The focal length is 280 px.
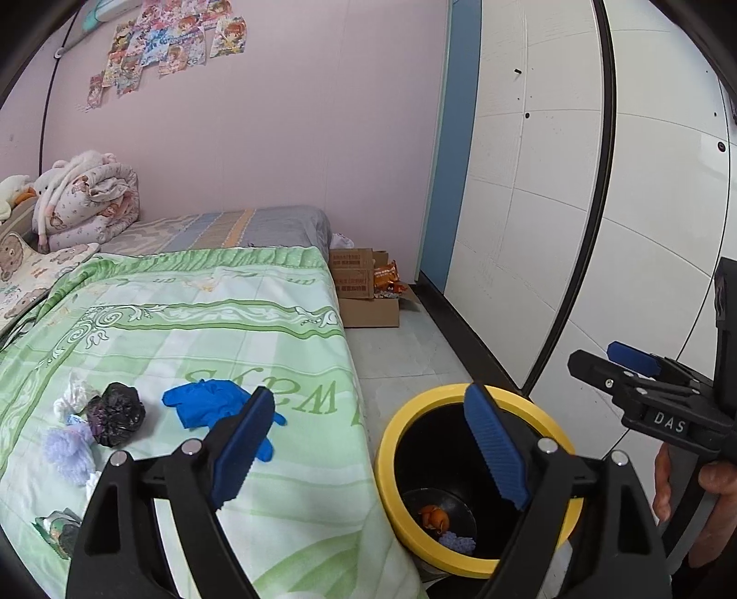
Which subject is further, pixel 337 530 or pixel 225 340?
pixel 225 340

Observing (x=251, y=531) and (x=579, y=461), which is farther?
(x=251, y=531)

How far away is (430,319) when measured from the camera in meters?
1.65

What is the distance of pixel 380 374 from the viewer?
1.20m

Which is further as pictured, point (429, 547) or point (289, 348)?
point (289, 348)

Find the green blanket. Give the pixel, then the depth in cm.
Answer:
(220, 323), 44.2 cm

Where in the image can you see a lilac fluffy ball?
(67,449)

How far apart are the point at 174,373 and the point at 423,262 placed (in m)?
1.62

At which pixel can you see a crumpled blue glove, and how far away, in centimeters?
(207, 403), 26.0 centimeters

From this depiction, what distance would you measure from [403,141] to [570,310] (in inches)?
50.30

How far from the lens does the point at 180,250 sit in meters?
0.80

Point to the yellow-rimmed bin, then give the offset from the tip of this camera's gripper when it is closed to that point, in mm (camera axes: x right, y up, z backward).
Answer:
[391,443], offset (25, -109, -162)

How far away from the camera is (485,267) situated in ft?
3.61

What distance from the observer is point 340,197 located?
1.52 metres

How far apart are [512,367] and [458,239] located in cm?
67.8

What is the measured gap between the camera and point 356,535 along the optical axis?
0.20 m

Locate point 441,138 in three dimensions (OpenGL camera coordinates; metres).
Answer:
(0.416, 1.008, -1.364)

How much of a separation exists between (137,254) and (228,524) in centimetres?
103.9

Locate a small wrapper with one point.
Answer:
(57,529)

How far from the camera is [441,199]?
144.3cm

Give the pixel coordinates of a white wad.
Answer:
(72, 398)

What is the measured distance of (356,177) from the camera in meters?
1.48

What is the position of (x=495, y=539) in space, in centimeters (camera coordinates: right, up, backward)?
(21.6, -38.6, -33.3)
